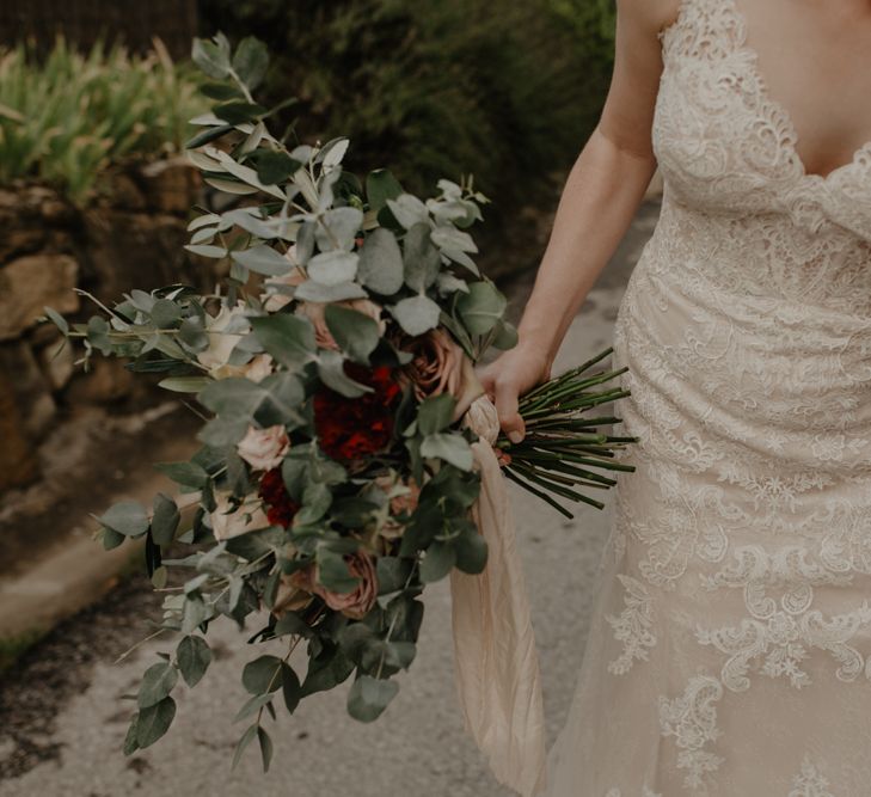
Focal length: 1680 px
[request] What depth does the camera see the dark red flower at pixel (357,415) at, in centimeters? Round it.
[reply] About 156 centimeters from the camera.
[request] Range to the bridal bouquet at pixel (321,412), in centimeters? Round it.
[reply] It's 156 centimeters away.
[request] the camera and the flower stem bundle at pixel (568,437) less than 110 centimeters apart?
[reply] no
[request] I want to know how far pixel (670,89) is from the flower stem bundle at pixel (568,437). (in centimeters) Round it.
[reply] About 41 centimeters apart.
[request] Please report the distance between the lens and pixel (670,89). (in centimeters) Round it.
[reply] Its depth is about 182 centimeters.
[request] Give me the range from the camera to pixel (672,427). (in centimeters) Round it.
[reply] Close to 193 centimeters.
